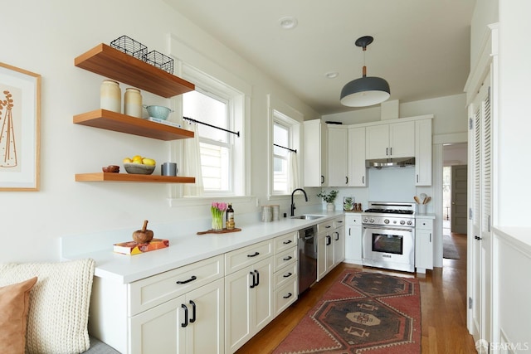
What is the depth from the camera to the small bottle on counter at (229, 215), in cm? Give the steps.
Opposite edges: (230, 203), (230, 229)
Actual span parallel to the image plane ≈ 24.6 cm
Apparent span = 229 - 203 = 26 px
Focal length ≈ 270 px
Distance from the camera = focal length * actual span / apparent span = 270 * 24.6 / 26 = 255.5 cm
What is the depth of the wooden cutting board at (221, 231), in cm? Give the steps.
Opposite edges: (196, 232), (241, 230)
Actual span parallel to the image plane ≈ 40.1 cm
Apparent span = sqrt((241 - 196)^2 + (232 - 230)^2) = 45 px
Distance from the camera = focal length * actual span / apparent span = 270 * 40.1 / 45 = 240.6 cm
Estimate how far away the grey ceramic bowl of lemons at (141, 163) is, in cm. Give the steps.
Opposite edges: (123, 163), (155, 166)
Actual span parallel to the image plane ≈ 21.2 cm
Apparent span = sqrt((155 - 123)^2 + (166 - 163)^2) = 32 px
Distance from the camera = focal length * actual span / apparent span = 270 * 21.2 / 32 = 178.9 cm
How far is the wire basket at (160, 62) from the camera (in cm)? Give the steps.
Opposite edges: (144, 56), (173, 70)
Actual span parallel to the image plane ≈ 25.9 cm
Apparent span = sqrt((173 - 144)^2 + (70 - 56)^2) = 32 px
Distance from the camera = focal length * actual span / apparent span = 270 * 25.9 / 32 = 218.5 cm
